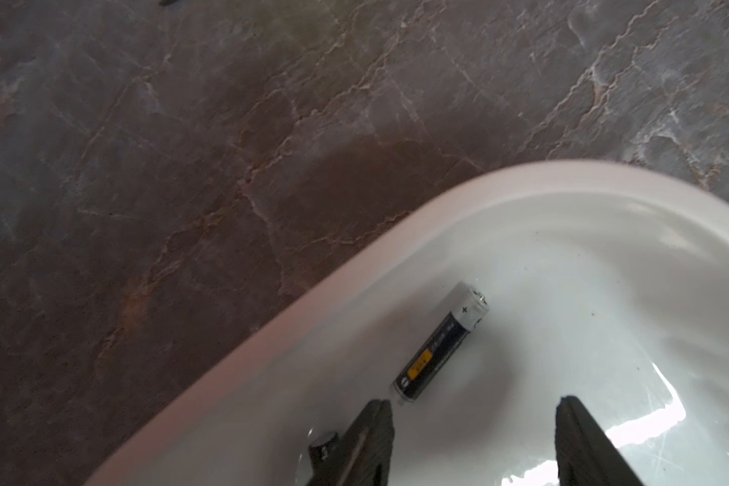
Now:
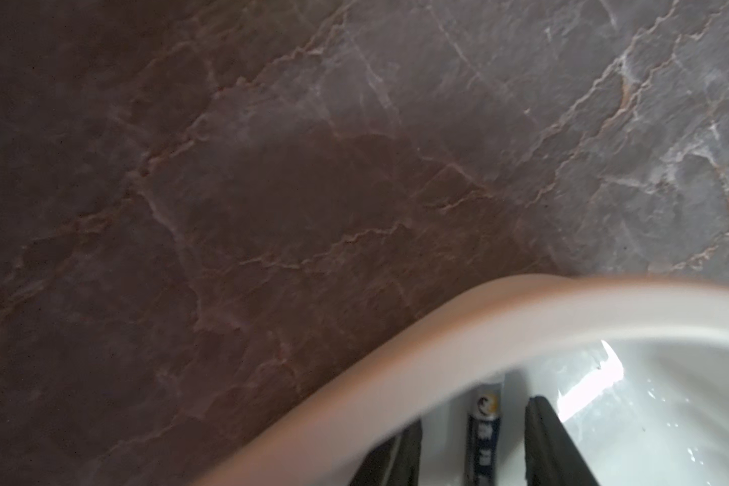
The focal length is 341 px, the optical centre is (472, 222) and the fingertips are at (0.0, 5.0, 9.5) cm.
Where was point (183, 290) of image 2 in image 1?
[271, 264]
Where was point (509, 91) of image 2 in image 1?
[506, 101]
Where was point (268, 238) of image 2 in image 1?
[331, 222]
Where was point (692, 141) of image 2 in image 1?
[656, 126]
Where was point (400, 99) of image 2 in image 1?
[425, 114]
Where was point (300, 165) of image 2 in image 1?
[354, 167]
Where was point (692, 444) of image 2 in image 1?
[683, 378]
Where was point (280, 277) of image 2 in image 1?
[340, 251]
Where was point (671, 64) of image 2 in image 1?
[632, 69]
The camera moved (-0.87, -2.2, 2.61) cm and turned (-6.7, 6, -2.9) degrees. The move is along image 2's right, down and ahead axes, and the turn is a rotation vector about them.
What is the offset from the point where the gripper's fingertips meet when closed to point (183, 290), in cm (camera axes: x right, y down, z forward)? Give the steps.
In image 1: (271, 264)
Lens distortion: small
Without the rotation = (271, 264) rotated by (6.7, -6, 2.9) degrees = (220, 214)
Shift in y = 214 − 290 = -76 px
Pixels from centre = 214 − 222 = -8 px
Depth = (focal length × move down − pixels from centre × move ahead) / shift = (341 × (-2.2) − (-8) × 2.61) / (-76) = (-750.2 − (-20.88)) / (-76) = -729.32 / (-76) = 9.6 cm
Right of the camera = (x − centre x) × depth / focal length = (183 − 472) × 9.6 / 341 = -8.1 cm
Down from the camera = (y − centre y) × depth / focal length = (290 − 222) × 9.6 / 341 = 1.9 cm
From the fingertips = (right, down, depth) − fingertips = (-8.1, 1.9, 9.6) − (0.0, 5.0, 9.5) = (-8.1, -3.1, 0.1) cm
Is that point where the fingertips would close? no
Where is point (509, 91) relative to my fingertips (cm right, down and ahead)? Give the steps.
In image 1: (506, 101)
Lens distortion: small
Without the rotation = (506, 101) rotated by (6.7, -6, 2.9) degrees = (478, 56)
Shift in y = 56 − 91 = -35 px
Pixels from centre = 56 − 222 = -166 px
Depth = (focal length × move down − pixels from centre × move ahead) / shift = (341 × (-2.2) − (-166) × 2.61) / (-35) = (-750.2 − (-433.26)) / (-35) = -316.94 / (-35) = 9.1 cm
Right of the camera ≈ 1.0 cm
Down from the camera ≈ -3.2 cm
From the fingertips = (right, down, depth) − fingertips = (1.0, -3.2, 9.1) − (0.0, 5.0, 9.5) = (1.0, -8.2, -0.4) cm
Is that point where the fingertips would close? no
